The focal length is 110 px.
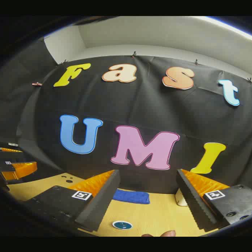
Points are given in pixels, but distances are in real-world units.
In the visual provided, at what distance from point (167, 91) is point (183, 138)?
34.2cm

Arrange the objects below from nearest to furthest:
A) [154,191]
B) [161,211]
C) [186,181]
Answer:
[186,181], [161,211], [154,191]

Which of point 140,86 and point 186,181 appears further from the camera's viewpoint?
point 140,86

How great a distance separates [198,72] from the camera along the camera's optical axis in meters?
0.551

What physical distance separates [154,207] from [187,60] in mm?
1248

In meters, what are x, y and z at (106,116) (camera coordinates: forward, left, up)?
(0.658, 0.123, 0.066)

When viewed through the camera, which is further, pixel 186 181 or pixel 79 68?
pixel 79 68

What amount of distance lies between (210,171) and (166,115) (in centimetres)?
56.0

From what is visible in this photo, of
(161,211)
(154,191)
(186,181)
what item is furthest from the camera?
(154,191)

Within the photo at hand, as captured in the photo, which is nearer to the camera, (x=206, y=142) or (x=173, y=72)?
(x=206, y=142)

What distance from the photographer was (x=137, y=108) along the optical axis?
62.4 cm

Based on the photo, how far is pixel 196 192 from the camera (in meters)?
0.063

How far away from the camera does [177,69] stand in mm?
587

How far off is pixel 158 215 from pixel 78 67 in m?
1.335

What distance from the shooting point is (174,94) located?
1.917 ft

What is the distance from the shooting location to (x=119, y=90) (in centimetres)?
64.3

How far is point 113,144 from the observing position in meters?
0.645

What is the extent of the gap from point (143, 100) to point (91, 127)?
1.226ft

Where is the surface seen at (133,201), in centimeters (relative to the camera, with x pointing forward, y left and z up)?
(58.6, -2.2, -59.9)

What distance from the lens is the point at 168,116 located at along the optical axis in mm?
593

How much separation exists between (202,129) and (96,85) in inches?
29.72

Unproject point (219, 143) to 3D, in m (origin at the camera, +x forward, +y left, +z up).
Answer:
(0.511, -0.606, -0.123)

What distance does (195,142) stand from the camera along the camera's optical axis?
0.555m
